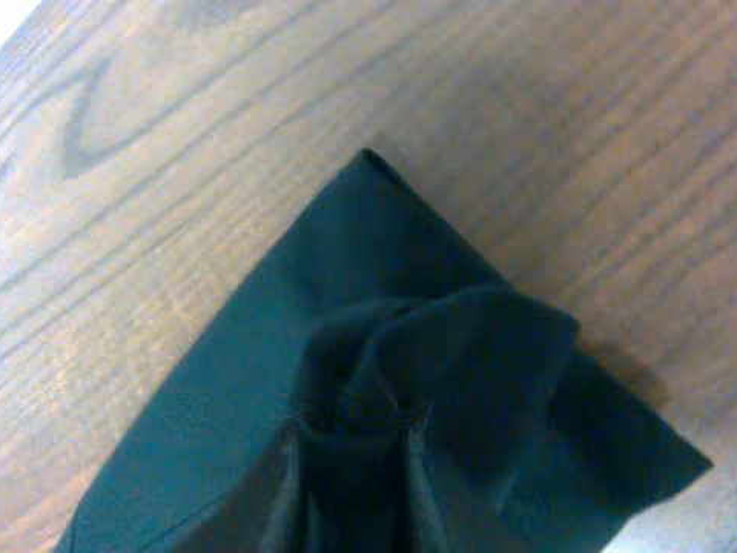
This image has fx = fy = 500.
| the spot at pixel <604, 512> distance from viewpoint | 12.2 centimeters |
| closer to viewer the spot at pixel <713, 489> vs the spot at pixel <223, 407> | the spot at pixel <713, 489> |
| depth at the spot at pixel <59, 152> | 22.6 centimeters |
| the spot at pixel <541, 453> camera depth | 12.7 centimeters |
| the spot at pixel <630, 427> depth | 12.2 centimeters |
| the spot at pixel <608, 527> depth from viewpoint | 12.3 centimeters |
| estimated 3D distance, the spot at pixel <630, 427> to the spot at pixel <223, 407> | 12.2 centimeters |
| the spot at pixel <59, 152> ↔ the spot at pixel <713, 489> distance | 27.2 centimeters |
